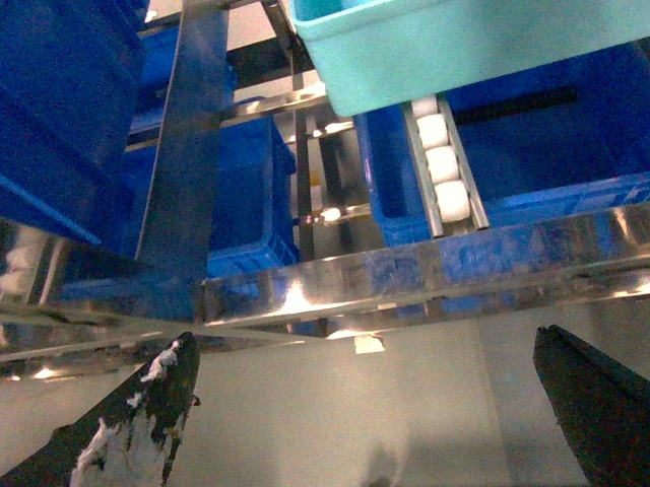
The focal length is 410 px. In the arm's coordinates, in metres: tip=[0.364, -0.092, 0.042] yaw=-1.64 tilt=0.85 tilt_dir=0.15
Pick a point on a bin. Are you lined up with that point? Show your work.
Bin: at (456, 46)
Going straight down, the gripper lands at: (415, 360)
Offset right in the picture ≈ 0.047 m
Offset up in the picture ≈ 0.216 m
Picture right, in the arm's axes = (cos(yaw), sin(yaw)) = (cos(-1.64), sin(-1.64)) = (-0.069, -0.998)
Picture up, in the arm's axes = (-sin(yaw), cos(yaw)) = (0.998, -0.069)
Move = offset right * picture right + offset up * picture up = 0.047 * (-0.069, -0.998) + 0.216 * (0.998, -0.069) = (0.212, -0.062) m
New position = tip + move = (0.364, -0.092) + (0.212, -0.062) = (0.576, -0.154) m
Distance to move = sqrt(0.212^2 + (-0.062)^2) = 0.221 m
Lined up (within 0.02 m)? 0.221 >= 0.02, so no
